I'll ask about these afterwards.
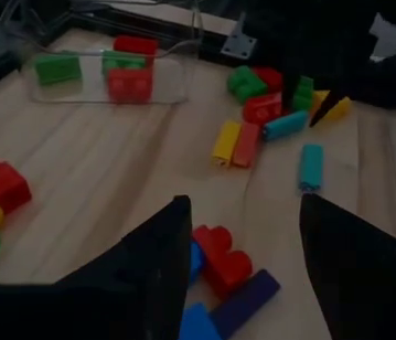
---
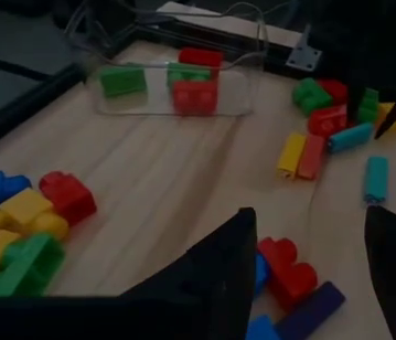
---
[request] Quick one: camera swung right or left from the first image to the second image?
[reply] Left.
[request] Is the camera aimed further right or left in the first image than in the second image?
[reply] Right.
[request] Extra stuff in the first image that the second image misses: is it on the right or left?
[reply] Right.
